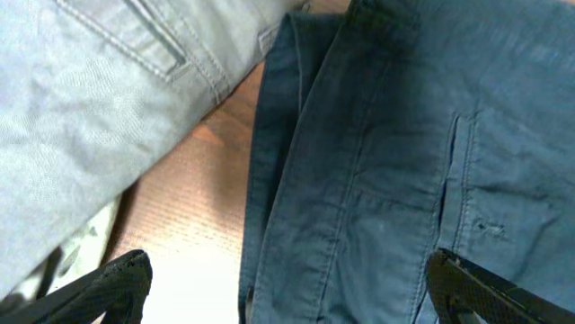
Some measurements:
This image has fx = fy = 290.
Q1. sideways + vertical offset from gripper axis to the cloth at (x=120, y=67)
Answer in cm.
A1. 8.6 centimetres to the left, then 5.0 centimetres up

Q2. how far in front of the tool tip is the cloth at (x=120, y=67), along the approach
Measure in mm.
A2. Around 84 millimetres

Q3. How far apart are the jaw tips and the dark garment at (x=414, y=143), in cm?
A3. Around 15.6 centimetres

